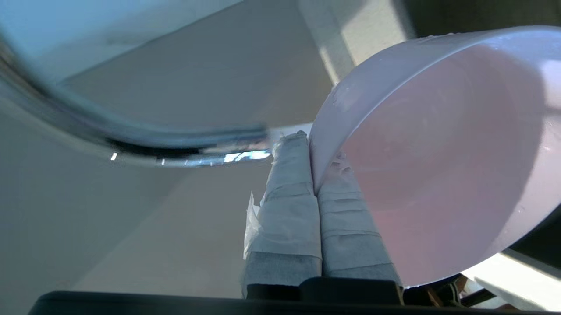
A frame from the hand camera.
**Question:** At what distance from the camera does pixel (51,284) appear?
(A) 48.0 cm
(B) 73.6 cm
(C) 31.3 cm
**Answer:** (A)

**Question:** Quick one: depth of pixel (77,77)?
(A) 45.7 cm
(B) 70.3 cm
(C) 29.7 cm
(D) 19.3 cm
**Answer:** (A)

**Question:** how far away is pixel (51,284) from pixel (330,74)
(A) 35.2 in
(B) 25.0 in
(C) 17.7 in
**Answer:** (B)

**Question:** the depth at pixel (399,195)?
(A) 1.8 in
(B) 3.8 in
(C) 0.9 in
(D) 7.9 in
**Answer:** (D)

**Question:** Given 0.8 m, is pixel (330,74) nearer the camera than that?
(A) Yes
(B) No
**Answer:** (A)

